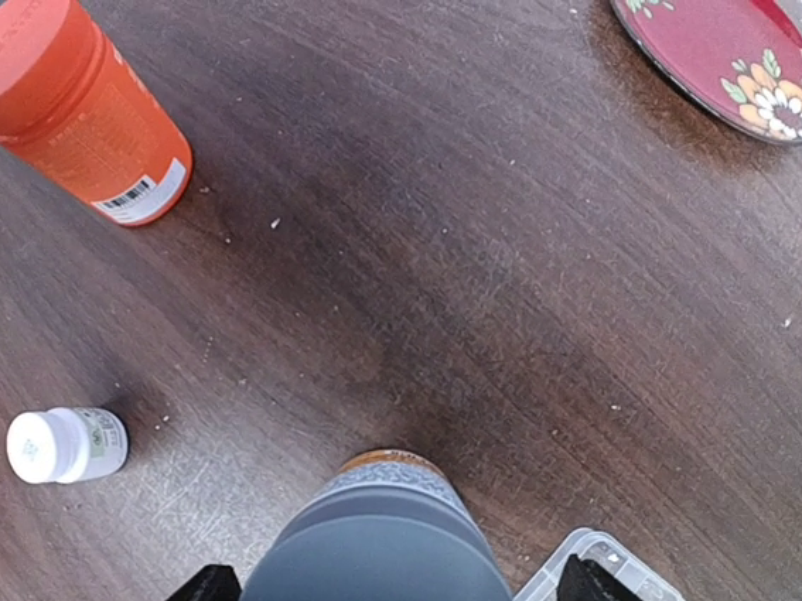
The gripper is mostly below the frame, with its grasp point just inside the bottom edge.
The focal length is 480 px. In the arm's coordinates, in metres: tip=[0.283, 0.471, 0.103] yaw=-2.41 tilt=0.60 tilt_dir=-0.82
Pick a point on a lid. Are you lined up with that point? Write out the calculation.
Lid: pixel (382, 597)
Going straight down, the gripper lands at: (399, 592)
Gap right in the picture ≈ -0.003 m
Gap up in the picture ≈ 0.008 m
Picture right, in the arm's axes = (cos(yaw), sin(yaw)) = (cos(-2.41), sin(-2.41)) = (-0.744, -0.668)
Picture up, in the arm's axes = (-sin(yaw), cos(yaw)) = (0.668, -0.744)
Move = gap right × picture right + gap up × picture up = -0.003 × (-0.744, -0.668) + 0.008 × (0.668, -0.744) = (0.008, -0.004) m
New position = tip + move = (0.283, 0.471) + (0.008, -0.004) = (0.291, 0.467) m
Length of the move = √(0.008² + (-0.004)²) = 0.009 m
Lined up (within 0.02 m)? 0.009 < 0.02, so yes
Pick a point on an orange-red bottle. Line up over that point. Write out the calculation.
Orange-red bottle: pixel (40, 78)
Going straight down, the gripper lands at: (399, 592)
Gap right in the picture ≈ -0.098 m
Gap up in the picture ≈ 0.129 m
Picture right, in the arm's axes = (cos(yaw), sin(yaw)) = (cos(-2.41), sin(-2.41)) = (-0.744, -0.668)
Picture up, in the arm's axes = (-sin(yaw), cos(yaw)) = (0.668, -0.744)
Move = gap right × picture right + gap up × picture up = -0.098 × (-0.744, -0.668) + 0.129 × (0.668, -0.744) = (0.159, -0.031) m
New position = tip + move = (0.283, 0.471) + (0.159, -0.031) = (0.442, 0.440) m
Length of the move = √(0.159² + (-0.031)²) = 0.162 m
Already lined up (within 0.02 m)? 0.162 ≥ 0.02, so no
